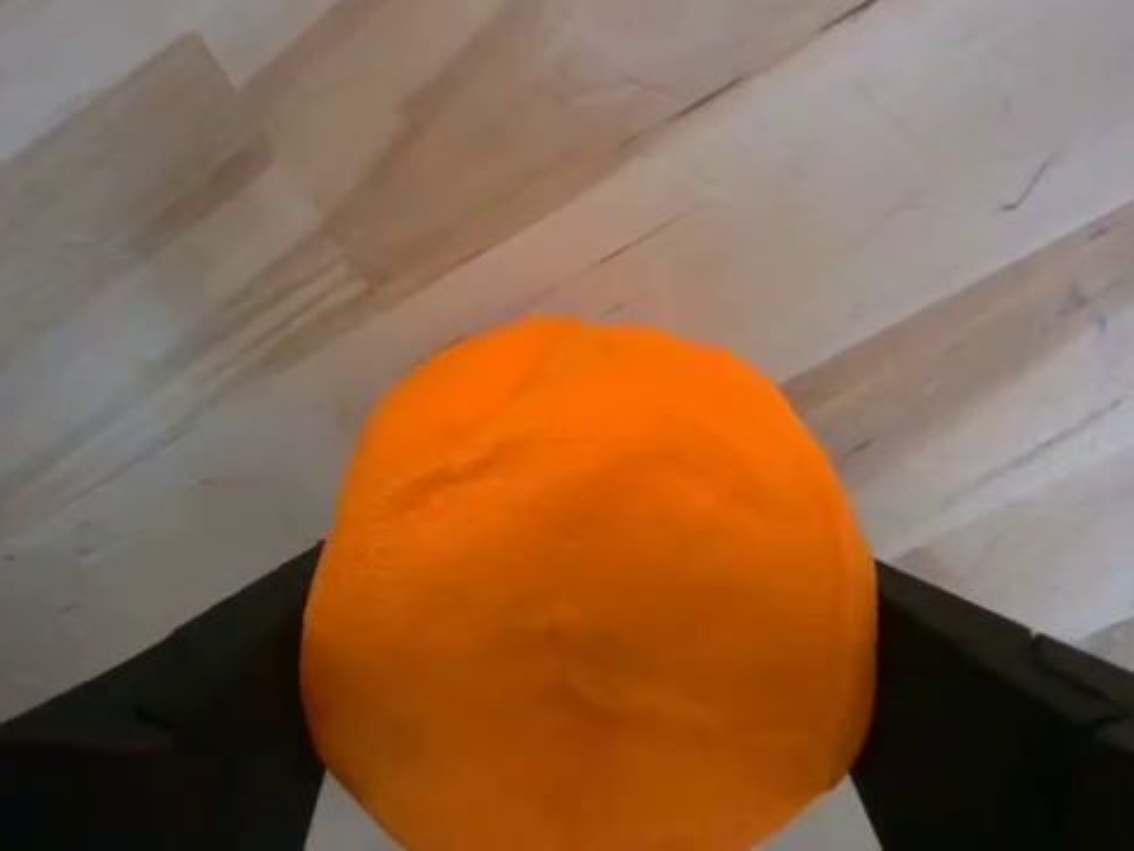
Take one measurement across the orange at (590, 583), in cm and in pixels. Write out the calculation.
Physical span: about 6.1 cm
Opposite edges: (310, 583), (875, 583)
Span in the image = 875 - 310 = 565 px
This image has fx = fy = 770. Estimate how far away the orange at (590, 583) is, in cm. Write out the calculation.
Depth = focal length * physical span / span in the image = 770 * 6.1 / 565 = 8.3 cm
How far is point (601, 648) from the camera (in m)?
0.079
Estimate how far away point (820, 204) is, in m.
0.111
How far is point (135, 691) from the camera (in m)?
0.063
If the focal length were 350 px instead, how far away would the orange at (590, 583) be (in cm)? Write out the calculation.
Depth = focal length * physical span / span in the image = 350 * 6.1 / 565 = 3.8 cm
